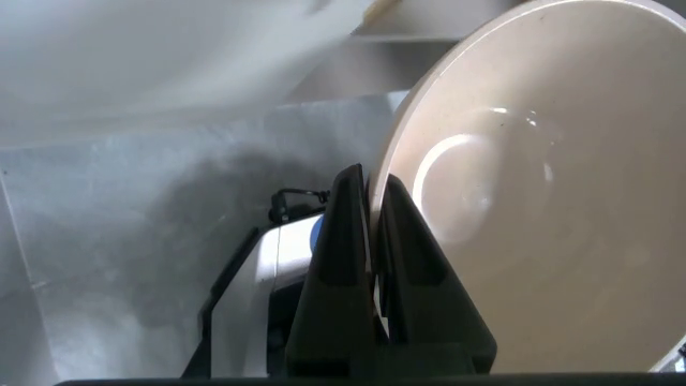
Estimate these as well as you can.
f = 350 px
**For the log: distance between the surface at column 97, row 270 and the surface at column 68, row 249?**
2.3 inches.

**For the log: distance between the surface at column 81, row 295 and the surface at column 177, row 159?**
11.7 inches.

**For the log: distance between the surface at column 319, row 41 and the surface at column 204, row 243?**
20.9 inches.

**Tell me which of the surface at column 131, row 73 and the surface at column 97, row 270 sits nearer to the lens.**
The surface at column 131, row 73.

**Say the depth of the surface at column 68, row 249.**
23.9 inches.

